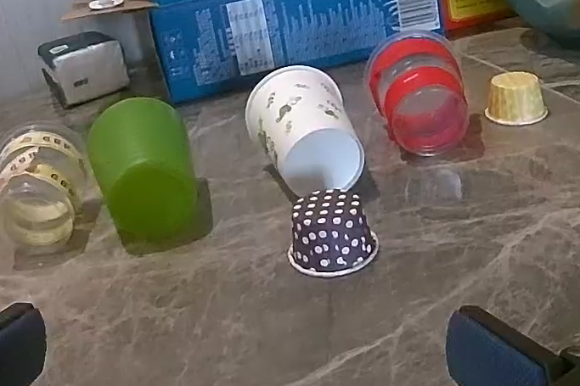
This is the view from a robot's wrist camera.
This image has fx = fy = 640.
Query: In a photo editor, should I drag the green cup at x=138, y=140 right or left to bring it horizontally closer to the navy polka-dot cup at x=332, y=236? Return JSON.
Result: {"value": "right"}
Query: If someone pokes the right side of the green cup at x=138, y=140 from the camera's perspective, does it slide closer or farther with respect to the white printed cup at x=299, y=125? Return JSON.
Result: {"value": "farther"}
